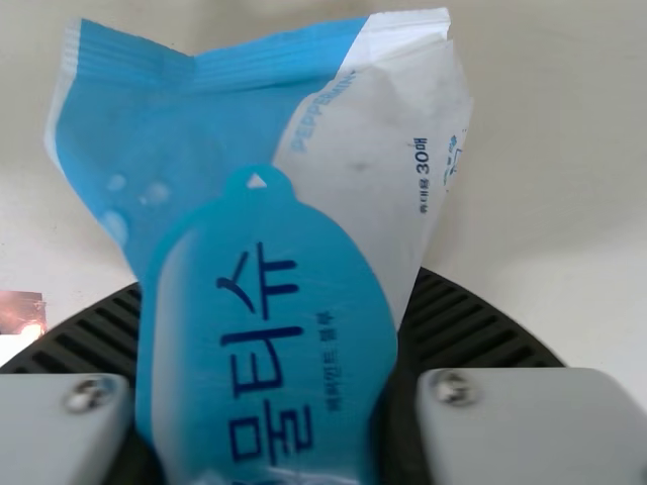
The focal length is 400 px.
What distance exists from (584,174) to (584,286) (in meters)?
0.038

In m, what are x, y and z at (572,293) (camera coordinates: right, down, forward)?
(0.084, 0.017, 0.133)

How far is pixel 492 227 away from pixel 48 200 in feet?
0.456

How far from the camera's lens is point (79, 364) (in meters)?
0.073

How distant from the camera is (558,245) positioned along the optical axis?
0.129 m

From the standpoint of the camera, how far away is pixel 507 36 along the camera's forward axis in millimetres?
113

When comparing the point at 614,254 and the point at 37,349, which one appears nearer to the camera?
the point at 37,349

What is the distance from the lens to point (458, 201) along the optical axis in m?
0.124

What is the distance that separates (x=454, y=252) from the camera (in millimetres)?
128

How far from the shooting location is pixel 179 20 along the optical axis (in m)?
0.109

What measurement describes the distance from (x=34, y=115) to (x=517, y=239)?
152 mm

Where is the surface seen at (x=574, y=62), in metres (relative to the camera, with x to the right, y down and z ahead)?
(0.074, -0.053, 0.115)

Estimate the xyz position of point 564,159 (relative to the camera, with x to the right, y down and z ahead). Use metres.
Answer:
(0.075, -0.026, 0.122)

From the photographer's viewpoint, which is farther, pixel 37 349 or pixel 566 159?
pixel 566 159

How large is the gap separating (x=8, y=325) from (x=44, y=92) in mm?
76

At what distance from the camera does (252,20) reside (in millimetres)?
110

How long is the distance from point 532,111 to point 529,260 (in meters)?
0.047

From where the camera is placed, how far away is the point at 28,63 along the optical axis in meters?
0.110

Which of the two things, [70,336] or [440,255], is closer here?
[70,336]

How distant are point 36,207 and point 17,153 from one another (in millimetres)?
17

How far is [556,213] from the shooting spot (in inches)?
4.97
